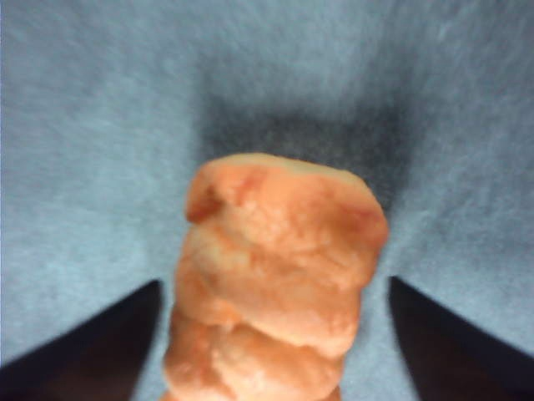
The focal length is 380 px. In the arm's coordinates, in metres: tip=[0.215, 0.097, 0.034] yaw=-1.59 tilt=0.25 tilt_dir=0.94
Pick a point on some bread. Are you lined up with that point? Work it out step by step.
Bread: pixel (275, 285)
Where the gripper would land: (276, 289)
Error right in the image ≈ 0.007 m
Error up in the image ≈ 0.019 m
Image right, in the arm's axes = (cos(yaw), sin(yaw)) = (cos(-1.59), sin(-1.59)) = (-0.019, -1.000)
Image up, in the arm's axes = (-sin(yaw), cos(yaw)) = (1.000, -0.019)
Move = error right × image right + error up × image up = 0.007 × (-0.019, -1.000) + 0.019 × (1.000, -0.019) = (0.019, -0.007) m
Goal = tip + move = (0.215, 0.097) + (0.019, -0.007) = (0.234, 0.090) m
Distance to move = √(0.019² + (-0.007)²) = 0.02025 m
Lined up (within 0.02 m)? 0.02025 ≥ 0.02, so no
